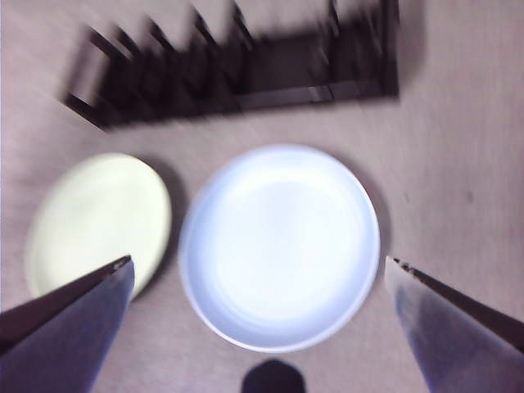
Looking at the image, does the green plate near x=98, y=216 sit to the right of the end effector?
No.
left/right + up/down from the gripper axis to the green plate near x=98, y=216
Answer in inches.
It's 8.6 in to the left and 4.9 in down in the gripper's frame.
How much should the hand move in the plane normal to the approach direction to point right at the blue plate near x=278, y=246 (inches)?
In the end effector's frame, pointing the fingers straight at the blue plate near x=278, y=246 calls for a shift of 0.4 in to the right and 4.5 in down.
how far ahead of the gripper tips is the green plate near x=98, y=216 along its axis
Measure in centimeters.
About 31.9 cm.
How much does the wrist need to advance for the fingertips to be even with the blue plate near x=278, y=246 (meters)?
0.219 m or so.
